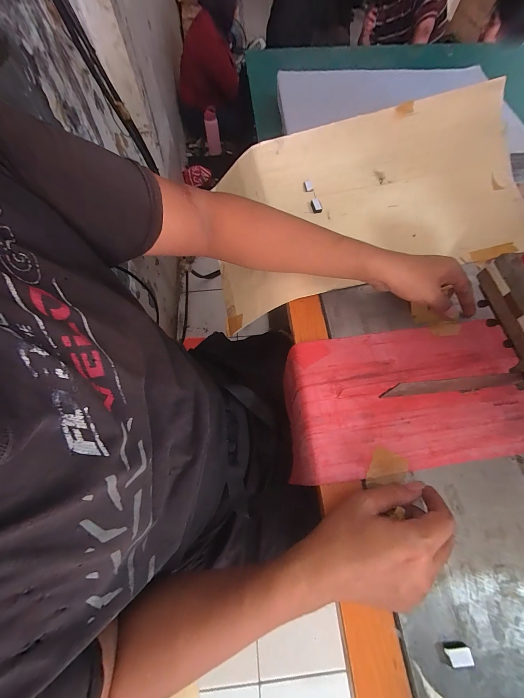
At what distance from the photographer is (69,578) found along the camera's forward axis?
176 millimetres

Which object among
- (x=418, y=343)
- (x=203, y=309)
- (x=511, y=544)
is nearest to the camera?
(x=511, y=544)

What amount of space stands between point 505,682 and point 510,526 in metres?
0.130

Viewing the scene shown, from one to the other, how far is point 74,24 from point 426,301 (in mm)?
956

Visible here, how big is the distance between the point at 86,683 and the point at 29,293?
0.309 meters

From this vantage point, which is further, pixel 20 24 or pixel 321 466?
pixel 20 24

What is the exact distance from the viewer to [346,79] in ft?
2.202

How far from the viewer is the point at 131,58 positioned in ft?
2.794

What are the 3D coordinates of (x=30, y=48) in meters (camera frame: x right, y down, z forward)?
(-0.441, -0.571, 0.528)

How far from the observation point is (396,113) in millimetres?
491

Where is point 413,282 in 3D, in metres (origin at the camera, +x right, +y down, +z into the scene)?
(0.194, -0.084, 0.343)

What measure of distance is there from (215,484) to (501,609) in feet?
1.040

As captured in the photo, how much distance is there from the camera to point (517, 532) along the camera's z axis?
0.280 metres

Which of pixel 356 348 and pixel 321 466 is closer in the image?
pixel 321 466

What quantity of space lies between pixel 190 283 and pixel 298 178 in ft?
3.541

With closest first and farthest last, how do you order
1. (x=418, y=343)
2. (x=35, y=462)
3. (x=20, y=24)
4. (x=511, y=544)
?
1. (x=35, y=462)
2. (x=511, y=544)
3. (x=418, y=343)
4. (x=20, y=24)

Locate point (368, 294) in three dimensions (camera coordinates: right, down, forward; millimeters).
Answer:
(170, -86, 428)

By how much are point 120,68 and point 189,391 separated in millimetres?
1096

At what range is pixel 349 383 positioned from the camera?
0.354 metres

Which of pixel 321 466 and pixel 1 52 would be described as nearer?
pixel 321 466

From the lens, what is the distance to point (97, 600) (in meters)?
0.205

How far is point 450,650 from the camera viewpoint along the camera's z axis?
23.1 centimetres

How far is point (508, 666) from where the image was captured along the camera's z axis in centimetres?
23.3
